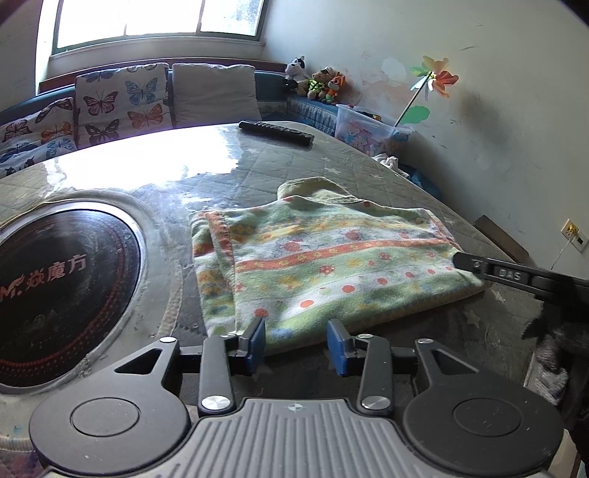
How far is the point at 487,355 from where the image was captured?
0.212m

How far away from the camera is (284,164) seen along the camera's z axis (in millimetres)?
434

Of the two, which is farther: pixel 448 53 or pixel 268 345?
pixel 448 53

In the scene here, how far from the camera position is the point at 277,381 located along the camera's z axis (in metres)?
0.169

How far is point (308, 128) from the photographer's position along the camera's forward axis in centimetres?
64.9

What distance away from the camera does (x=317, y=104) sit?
173.8 cm

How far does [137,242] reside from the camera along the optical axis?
0.774ft

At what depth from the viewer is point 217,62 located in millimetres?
1866

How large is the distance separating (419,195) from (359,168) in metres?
0.125

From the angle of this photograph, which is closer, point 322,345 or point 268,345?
point 268,345

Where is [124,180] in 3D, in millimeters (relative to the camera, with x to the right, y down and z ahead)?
(-241, -110, 318)

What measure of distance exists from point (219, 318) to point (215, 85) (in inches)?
71.95

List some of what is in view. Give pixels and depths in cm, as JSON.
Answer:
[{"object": "inset disc", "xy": [63, 291], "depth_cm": 17.4}, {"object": "black remote", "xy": [276, 133], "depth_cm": 54.4}, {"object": "folded green floral garment", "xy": [331, 265], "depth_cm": 23.3}]

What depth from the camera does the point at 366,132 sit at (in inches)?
56.50

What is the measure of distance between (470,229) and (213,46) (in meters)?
2.694

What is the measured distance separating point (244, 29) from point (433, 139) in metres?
2.221

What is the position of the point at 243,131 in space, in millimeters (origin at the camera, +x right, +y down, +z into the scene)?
(-117, -280, 548)

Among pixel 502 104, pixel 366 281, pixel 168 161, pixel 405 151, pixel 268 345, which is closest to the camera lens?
pixel 268 345
